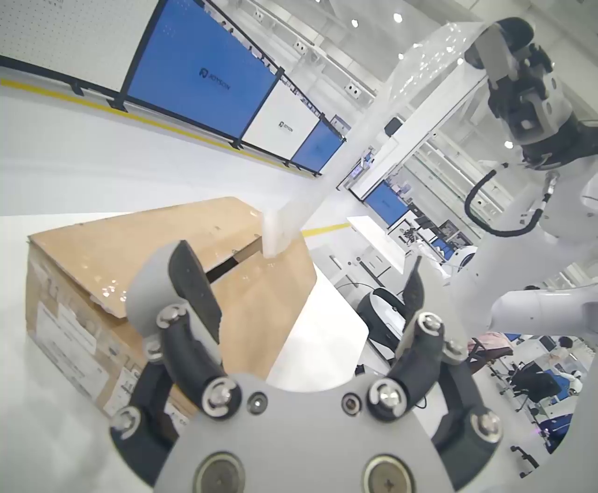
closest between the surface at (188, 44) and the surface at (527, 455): the surface at (188, 44)
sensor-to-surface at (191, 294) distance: 0.09 metres
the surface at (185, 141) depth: 2.21 metres
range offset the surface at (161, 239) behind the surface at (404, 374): 0.18 metres
